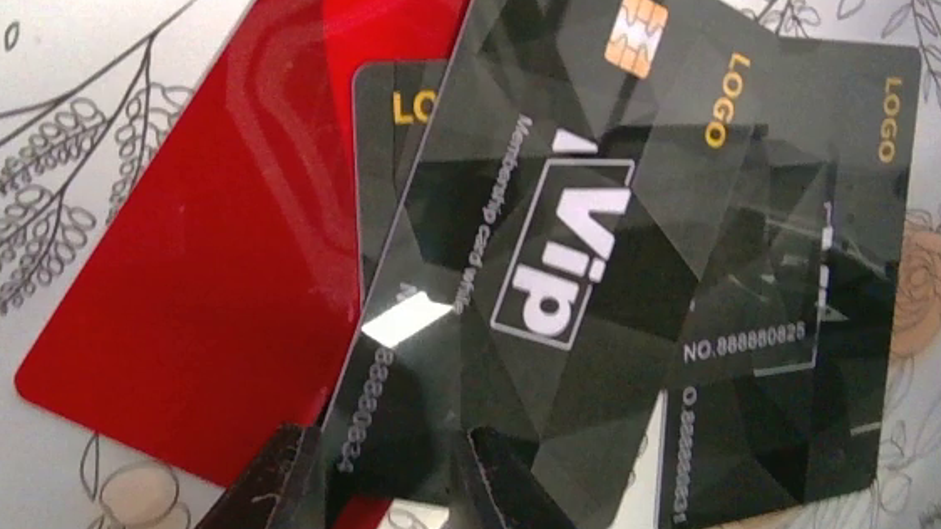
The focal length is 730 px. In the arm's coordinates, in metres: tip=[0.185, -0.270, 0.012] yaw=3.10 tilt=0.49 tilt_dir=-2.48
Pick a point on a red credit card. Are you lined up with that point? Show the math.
Red credit card: at (188, 352)
Going straight down, the gripper lands at: (373, 445)
Offset right in the image ≈ -0.024 m
Offset up in the image ≈ 0.017 m
Image right, in the arm's axes = (cos(yaw), sin(yaw)) = (cos(3.10), sin(3.10)) = (-0.999, 0.042)
Image up, in the arm's axes = (-sin(yaw), cos(yaw)) = (-0.042, -0.999)
Move = offset right × image right + offset up × image up = -0.024 × (-0.999, 0.042) + 0.017 × (-0.042, -0.999) = (0.023, -0.018) m
Target = tip + move = (0.185, -0.270) + (0.023, -0.018) = (0.208, -0.288) m
Length of the move = √(0.023² + (-0.018)²) = 0.029 m
Lined up (within 0.02 m)? 0.029 ≥ 0.02, so no
